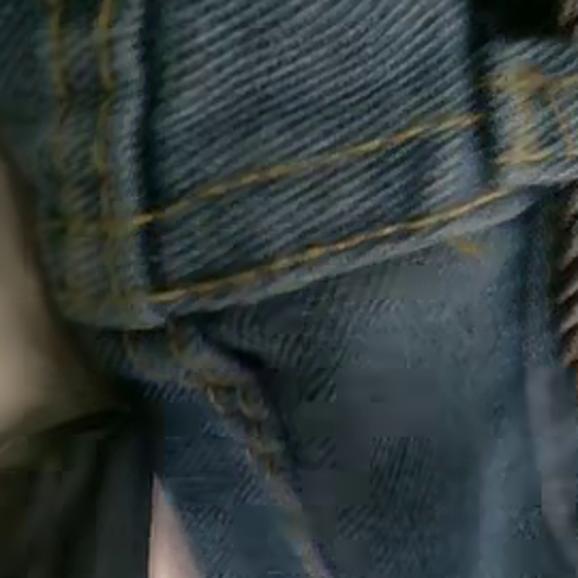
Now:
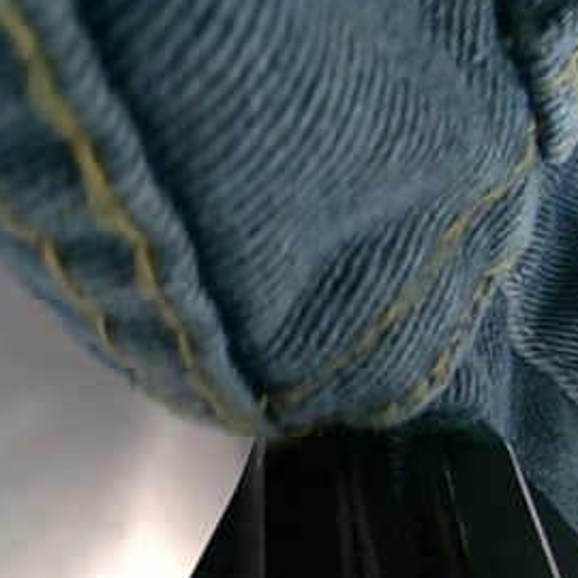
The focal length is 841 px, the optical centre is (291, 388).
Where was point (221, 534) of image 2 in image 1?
on the gripper
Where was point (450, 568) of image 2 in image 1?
moved
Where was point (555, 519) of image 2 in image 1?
on the gripper
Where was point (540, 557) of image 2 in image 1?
on the gripper
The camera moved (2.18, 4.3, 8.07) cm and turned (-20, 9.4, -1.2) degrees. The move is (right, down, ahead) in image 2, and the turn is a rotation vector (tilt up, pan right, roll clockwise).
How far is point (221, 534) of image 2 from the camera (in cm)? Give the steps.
Match in image 1: it moves with the camera, so can't triangulate
Estimated depth ≈ 6.5 cm
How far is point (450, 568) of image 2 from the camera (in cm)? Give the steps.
Match in image 1: it moved, so can't triangulate
Estimated depth ≈ 6.3 cm
